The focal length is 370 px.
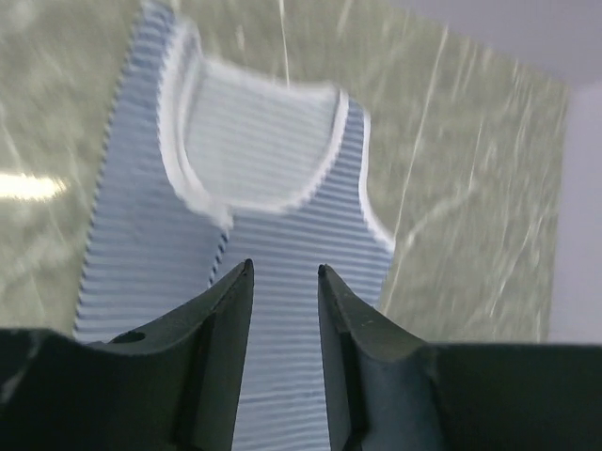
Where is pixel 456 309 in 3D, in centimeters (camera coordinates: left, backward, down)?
(-21.9, -51.1, 11.4)

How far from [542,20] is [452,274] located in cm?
33.2

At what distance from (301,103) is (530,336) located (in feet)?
1.838

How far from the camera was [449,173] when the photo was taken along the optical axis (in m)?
0.485

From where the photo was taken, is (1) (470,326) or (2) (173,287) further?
(1) (470,326)

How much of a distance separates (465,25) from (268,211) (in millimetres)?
356

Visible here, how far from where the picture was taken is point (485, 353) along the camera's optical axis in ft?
0.109

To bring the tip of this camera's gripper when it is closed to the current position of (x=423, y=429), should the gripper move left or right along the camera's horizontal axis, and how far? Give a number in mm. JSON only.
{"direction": "right", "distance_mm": 18}

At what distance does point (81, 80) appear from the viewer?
0.270 m

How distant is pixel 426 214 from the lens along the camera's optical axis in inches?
18.40

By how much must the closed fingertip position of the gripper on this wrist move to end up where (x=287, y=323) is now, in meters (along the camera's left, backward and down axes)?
(0.007, -0.223, 0.079)

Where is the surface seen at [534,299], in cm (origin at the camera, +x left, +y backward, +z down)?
(-39.8, -61.8, 12.1)

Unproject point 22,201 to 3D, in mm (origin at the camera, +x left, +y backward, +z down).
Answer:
(195, -256, -19)

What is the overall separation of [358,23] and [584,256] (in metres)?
0.551

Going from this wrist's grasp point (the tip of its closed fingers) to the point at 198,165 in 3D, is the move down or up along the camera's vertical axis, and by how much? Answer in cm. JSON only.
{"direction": "up", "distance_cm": 7.1}

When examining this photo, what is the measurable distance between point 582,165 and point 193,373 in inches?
30.33

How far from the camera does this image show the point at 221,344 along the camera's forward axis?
9.4 cm

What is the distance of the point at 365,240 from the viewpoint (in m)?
0.419

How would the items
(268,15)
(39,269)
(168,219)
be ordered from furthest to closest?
(268,15), (168,219), (39,269)

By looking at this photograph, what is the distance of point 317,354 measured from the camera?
15.52 inches

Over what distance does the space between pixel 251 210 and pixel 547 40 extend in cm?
46.7

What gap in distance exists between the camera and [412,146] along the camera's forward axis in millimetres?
447

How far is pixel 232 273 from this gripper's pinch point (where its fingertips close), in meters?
0.029

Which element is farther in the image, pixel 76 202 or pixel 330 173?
pixel 330 173

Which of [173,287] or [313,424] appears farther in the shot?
[313,424]

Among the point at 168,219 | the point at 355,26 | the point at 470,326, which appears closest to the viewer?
the point at 168,219

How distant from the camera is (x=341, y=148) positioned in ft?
1.291
